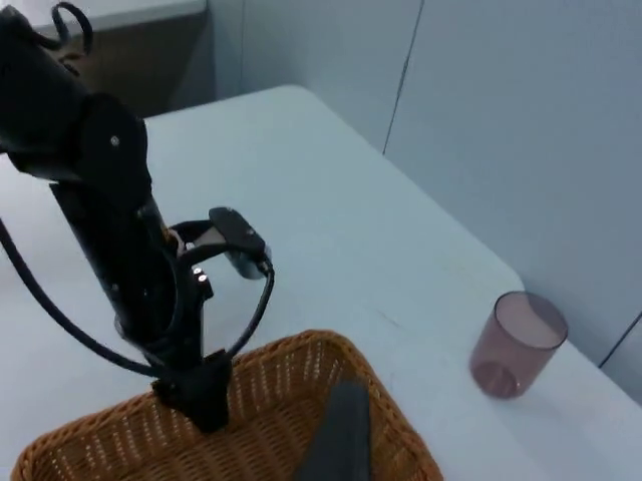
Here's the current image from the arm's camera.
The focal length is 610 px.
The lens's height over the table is 20 inches.
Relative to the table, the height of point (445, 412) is 0 inches.
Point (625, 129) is 9 inches above the table.
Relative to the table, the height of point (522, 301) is 4 inches.
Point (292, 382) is 1 inch above the table.
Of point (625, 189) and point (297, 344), point (625, 189) is higher.
